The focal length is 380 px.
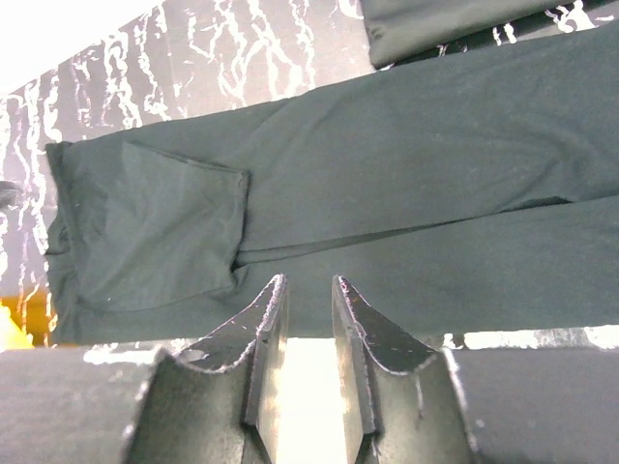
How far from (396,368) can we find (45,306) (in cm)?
58.7

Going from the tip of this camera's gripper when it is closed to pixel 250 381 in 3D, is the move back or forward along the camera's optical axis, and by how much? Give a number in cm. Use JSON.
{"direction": "back", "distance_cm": 7.3}

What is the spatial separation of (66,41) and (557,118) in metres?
0.609

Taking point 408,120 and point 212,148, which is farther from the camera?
point 212,148

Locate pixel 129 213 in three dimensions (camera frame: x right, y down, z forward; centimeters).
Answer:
(-22.9, -2.9, 46.7)

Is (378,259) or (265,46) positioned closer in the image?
(378,259)

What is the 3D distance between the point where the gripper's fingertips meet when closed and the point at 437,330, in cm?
22.7

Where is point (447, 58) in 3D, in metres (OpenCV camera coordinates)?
(0.126, -0.168, 0.355)

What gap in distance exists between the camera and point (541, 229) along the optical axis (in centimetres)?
31.4

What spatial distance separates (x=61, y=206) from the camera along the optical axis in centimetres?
49.7

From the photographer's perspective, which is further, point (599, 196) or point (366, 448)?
point (599, 196)

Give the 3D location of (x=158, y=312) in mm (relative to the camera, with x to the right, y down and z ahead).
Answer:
(-181, 89, 439)

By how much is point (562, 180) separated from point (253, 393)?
1.085ft

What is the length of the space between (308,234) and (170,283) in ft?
0.574

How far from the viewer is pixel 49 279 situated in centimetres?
50.7

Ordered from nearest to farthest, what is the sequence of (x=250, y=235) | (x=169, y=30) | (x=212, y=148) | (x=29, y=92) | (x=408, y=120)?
(x=408, y=120)
(x=250, y=235)
(x=212, y=148)
(x=169, y=30)
(x=29, y=92)

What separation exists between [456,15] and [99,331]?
0.520 metres

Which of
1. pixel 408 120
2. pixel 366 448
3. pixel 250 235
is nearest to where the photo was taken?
pixel 366 448

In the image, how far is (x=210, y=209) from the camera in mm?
428

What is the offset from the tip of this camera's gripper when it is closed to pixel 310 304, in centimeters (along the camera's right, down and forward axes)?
(-0.1, 4.9, 23.0)

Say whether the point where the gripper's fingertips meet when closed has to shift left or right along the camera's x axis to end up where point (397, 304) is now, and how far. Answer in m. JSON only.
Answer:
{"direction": "right", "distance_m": 0.080}

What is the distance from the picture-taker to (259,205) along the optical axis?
410mm

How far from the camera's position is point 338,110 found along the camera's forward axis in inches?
15.35

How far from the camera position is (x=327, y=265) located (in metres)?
0.376

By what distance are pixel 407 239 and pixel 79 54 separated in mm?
532

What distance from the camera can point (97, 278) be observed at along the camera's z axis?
470 mm

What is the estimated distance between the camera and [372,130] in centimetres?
37.5
